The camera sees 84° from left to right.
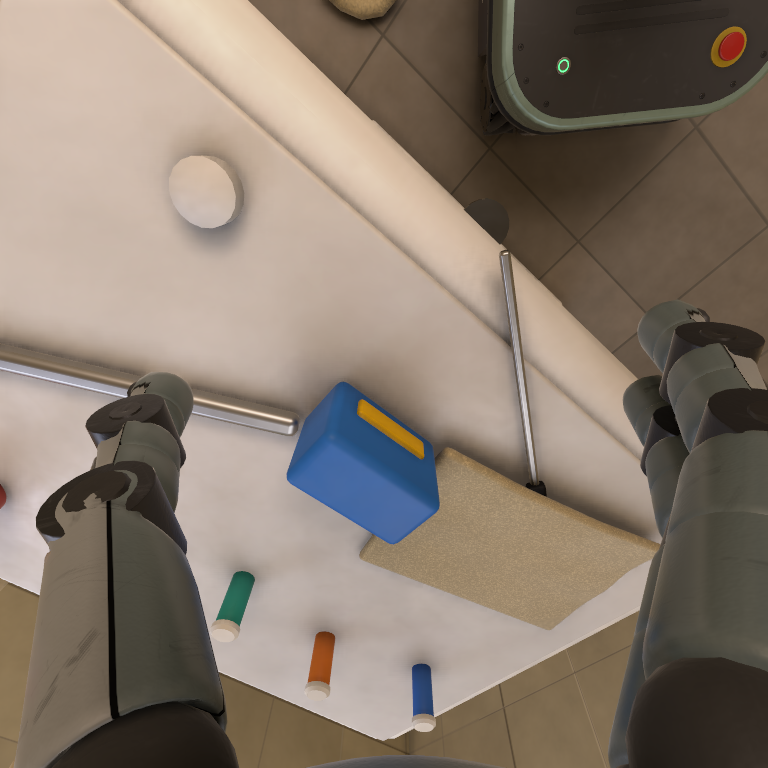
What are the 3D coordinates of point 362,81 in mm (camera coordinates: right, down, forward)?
(-44, -615, 860)

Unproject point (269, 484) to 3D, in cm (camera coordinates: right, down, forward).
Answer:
(-11.5, 10.1, 42.4)

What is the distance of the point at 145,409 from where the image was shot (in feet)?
0.354

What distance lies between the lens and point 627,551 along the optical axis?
423mm

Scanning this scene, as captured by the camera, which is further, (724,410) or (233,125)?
(233,125)

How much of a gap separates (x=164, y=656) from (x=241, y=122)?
1.012 ft

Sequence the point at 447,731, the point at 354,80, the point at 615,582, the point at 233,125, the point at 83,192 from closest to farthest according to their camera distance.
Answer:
the point at 233,125
the point at 83,192
the point at 615,582
the point at 354,80
the point at 447,731

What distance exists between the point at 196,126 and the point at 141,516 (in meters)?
0.289

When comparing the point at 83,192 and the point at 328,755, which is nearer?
the point at 83,192

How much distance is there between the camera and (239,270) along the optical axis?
32.1 centimetres

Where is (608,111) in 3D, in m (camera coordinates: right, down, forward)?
(0.353, -0.428, 0.664)

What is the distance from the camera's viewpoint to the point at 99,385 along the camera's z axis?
353mm

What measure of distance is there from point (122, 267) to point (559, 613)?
0.563 m

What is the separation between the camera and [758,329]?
3.567 ft

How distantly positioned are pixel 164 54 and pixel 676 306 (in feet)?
1.034

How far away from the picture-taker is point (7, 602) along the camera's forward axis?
1168 millimetres

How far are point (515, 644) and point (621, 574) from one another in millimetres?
181

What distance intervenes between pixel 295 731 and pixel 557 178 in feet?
5.999

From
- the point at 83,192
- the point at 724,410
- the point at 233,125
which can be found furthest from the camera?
the point at 83,192

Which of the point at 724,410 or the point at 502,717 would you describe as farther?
the point at 502,717

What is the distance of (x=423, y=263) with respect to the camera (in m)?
0.323

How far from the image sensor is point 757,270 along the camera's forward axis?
1.016 m

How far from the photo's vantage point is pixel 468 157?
91.9cm
